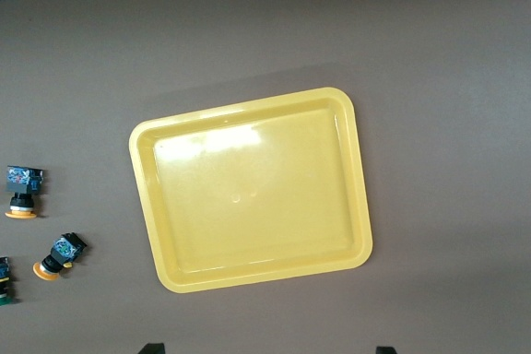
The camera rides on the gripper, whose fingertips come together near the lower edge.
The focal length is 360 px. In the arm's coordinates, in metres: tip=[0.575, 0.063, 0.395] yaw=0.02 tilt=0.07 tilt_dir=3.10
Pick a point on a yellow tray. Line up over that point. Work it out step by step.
Yellow tray: pixel (251, 186)
Going straight down, the gripper lands at: (305, 232)
Gap right in the image ≈ -0.083 m
Gap up in the image ≈ 0.072 m
Image right, in the arm's axes = (cos(yaw), sin(yaw)) = (cos(0.02), sin(0.02)) = (1.000, 0.020)
Image up, in the arm's axes = (-sin(yaw), cos(yaw)) = (-0.020, 1.000)
Move = gap right × image right + gap up × image up = -0.083 × (1.000, 0.020) + 0.072 × (-0.020, 1.000) = (-0.084, 0.070) m
New position = tip + move = (0.575, 0.063) + (-0.084, 0.070) = (0.491, 0.133) m
Distance to move = √((-0.084)² + 0.070²) = 0.109 m
Lined up before moving (within 0.02 m)? 0.109 ≥ 0.02, so no
